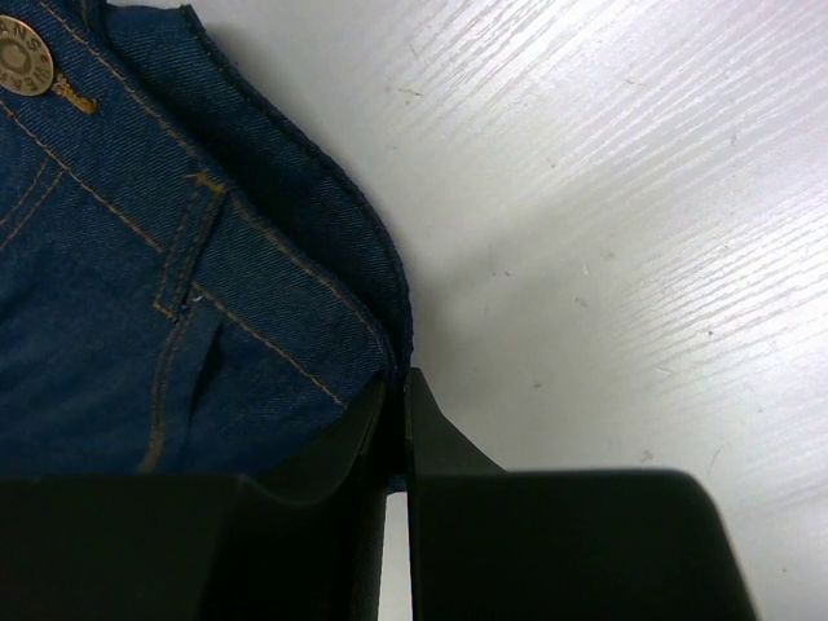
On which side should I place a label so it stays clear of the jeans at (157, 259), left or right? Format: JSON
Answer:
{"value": "right"}
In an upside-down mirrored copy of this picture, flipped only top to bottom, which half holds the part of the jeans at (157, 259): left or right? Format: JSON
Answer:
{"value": "left"}
